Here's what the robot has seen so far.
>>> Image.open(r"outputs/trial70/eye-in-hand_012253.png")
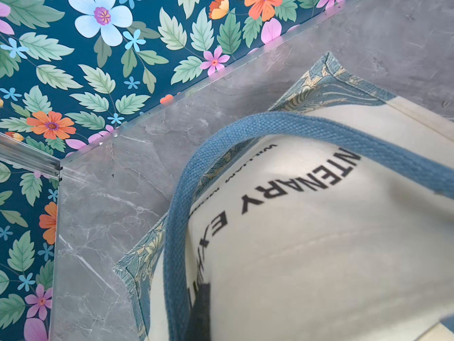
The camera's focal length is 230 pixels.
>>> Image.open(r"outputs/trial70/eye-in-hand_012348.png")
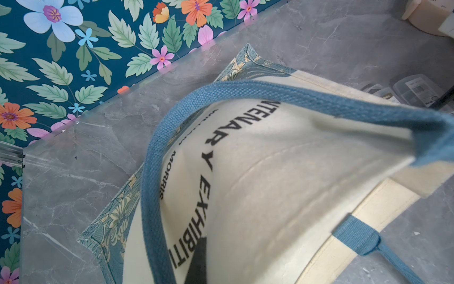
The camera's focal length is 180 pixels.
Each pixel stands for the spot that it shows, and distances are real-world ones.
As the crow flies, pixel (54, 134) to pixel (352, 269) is 68.2 cm.
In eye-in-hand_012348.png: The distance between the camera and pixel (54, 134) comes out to 43.7 cm.
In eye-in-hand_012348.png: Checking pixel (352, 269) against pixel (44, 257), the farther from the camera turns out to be pixel (44, 257).
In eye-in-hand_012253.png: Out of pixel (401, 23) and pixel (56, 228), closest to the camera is pixel (401, 23).
